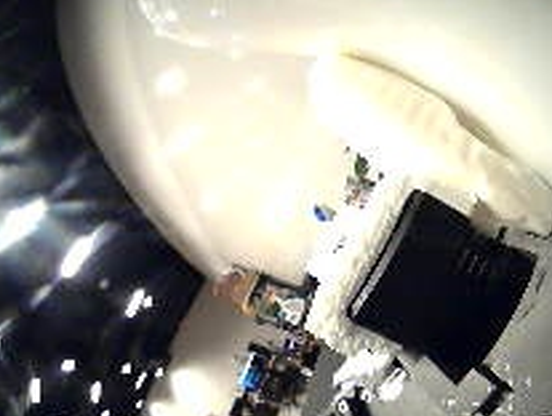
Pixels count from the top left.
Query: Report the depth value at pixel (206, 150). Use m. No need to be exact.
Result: About 1.19 metres
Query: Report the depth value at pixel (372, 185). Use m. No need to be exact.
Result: About 0.45 metres
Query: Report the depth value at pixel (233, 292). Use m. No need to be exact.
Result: About 2.53 metres
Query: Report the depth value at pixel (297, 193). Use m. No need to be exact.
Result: About 1.08 metres
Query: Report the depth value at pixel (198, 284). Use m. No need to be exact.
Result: About 6.47 metres
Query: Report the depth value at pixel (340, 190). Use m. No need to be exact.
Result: About 0.91 metres
